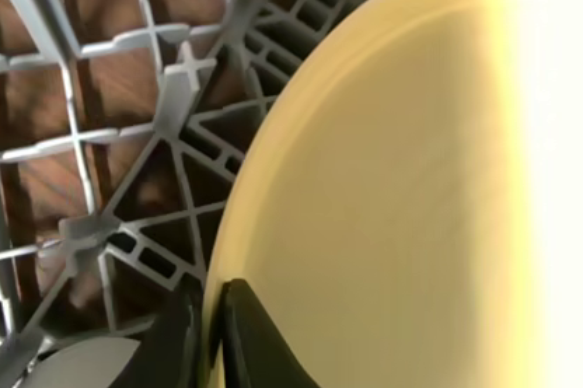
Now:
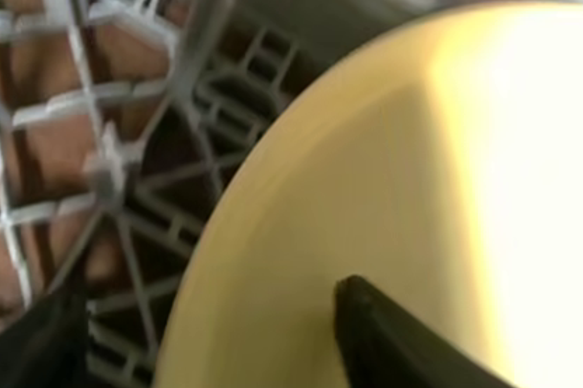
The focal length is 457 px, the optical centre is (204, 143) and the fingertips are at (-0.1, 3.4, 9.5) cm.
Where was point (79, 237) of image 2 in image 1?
[135, 162]
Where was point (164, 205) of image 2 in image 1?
[215, 137]
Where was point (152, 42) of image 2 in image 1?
out of view
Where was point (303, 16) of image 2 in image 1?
out of view
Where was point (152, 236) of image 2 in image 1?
[202, 161]
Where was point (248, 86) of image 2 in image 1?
[298, 31]
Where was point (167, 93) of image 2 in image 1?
[221, 35]
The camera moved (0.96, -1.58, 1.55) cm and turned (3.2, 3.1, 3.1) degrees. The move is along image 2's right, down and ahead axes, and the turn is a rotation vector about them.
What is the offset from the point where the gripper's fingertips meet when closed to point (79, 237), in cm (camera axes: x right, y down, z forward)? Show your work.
Match in image 1: (135, 162)
Lens distortion: small
With the camera's turn undone = (135, 162) rotated by (-3.2, -3.1, -3.1) degrees = (111, 192)
Shift in y = 192 − 237 = -45 px
Pixels from centre = 192 − 143 = 49 px
Depth = (focal length × move down − pixels from centre × move ahead) / shift = (457 × (-1.58) − 49 × 1.55) / (-45) = (-722.06 − 75.95) / (-45) = -798.01 / (-45) = 17.7 cm
Right of the camera = (x − centre x) × depth / focal length = (79 − 204) × 17.7 / 457 = -4.8 cm
Down from the camera = (y − centre y) × depth / focal length = (237 − 143) × 17.7 / 457 = 3.6 cm
Offset = (right, down, depth) − fingertips = (-4.8, 3.6, 17.7) − (-0.1, 3.4, 9.5) = (-4.7, 0.2, 8.2) cm
Would closing now pinch that exact spot? no
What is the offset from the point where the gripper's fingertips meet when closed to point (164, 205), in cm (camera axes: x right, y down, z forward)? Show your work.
Match in image 1: (215, 137)
Lens distortion: small
With the camera's turn undone = (215, 137) rotated by (-3.2, -3.1, -3.1) degrees = (191, 163)
Shift in y = 163 − 205 = -42 px
Pixels from centre = 163 − 143 = 20 px
Depth = (focal length × move down − pixels from centre × move ahead) / shift = (457 × (-1.58) − 20 × 1.55) / (-42) = (-722.06 − 31) / (-42) = -753.06 / (-42) = 17.9 cm
Right of the camera = (x − centre x) × depth / focal length = (164 − 204) × 17.9 / 457 = -1.6 cm
Down from the camera = (y − centre y) × depth / focal length = (205 − 143) × 17.9 / 457 = 2.4 cm
Offset = (right, down, depth) − fingertips = (-1.6, 2.4, 17.9) − (-0.1, 3.4, 9.5) = (-1.5, -1.0, 8.4) cm
Would closing now pinch that exact spot? no
